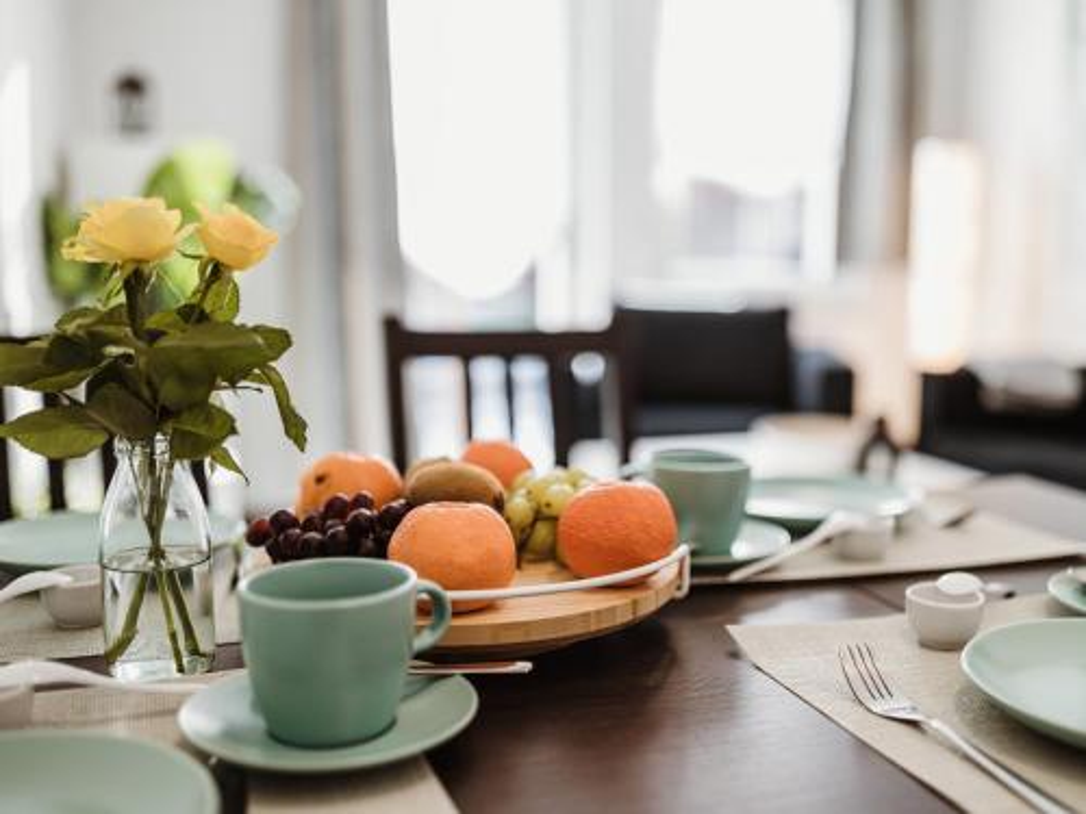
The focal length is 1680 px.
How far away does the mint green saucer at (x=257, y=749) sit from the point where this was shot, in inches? Roughly 33.6 in.
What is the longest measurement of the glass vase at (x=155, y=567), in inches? Roughly 5.5 in.
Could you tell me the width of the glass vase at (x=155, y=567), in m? Roughly 0.063 m.
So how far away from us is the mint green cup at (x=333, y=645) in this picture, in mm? Roughly 842 mm.
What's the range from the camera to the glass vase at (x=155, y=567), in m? Roughly 0.979 m.
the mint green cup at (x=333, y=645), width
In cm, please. Roughly 10.1 cm.
